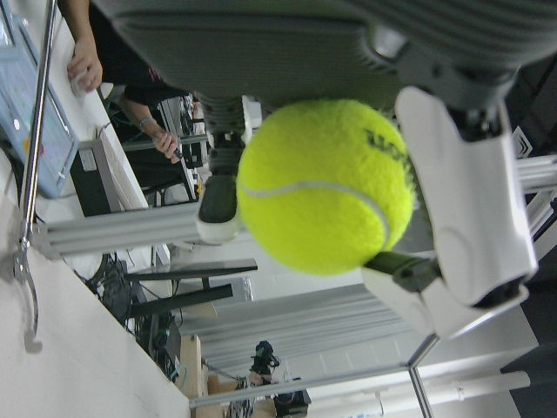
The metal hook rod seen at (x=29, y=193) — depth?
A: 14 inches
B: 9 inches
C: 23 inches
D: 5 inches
C: 23 inches
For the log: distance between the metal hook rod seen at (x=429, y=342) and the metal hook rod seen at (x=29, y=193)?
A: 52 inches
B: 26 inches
A: 52 inches
